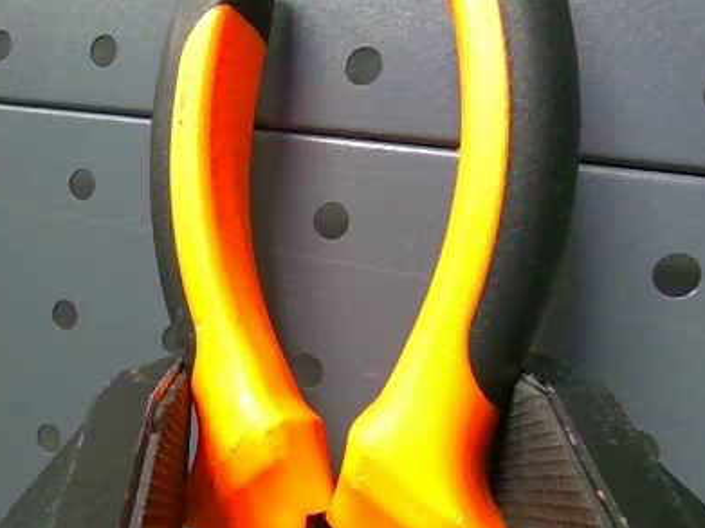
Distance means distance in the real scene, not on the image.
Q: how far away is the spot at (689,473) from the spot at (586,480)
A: about 4.1 cm
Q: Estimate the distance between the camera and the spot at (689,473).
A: about 10.2 cm
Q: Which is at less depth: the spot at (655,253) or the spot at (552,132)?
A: the spot at (552,132)
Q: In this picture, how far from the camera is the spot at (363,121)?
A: about 11.3 cm
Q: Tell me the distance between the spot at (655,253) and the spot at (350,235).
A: about 4.3 cm
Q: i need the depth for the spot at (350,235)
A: about 11.3 cm
